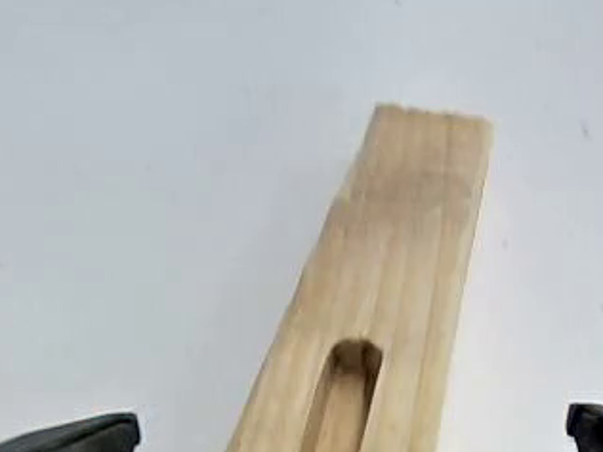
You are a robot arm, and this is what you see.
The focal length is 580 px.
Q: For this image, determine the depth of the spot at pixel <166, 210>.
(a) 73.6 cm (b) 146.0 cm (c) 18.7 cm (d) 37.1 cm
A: (c)
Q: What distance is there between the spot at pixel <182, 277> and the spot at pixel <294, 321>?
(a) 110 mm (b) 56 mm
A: (b)
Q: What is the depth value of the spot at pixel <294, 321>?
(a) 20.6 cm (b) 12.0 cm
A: (b)
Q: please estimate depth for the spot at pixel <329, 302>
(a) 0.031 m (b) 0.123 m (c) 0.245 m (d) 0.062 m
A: (b)
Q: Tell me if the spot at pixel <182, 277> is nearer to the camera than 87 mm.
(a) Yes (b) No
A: (b)
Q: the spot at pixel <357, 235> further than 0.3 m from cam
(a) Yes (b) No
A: (b)
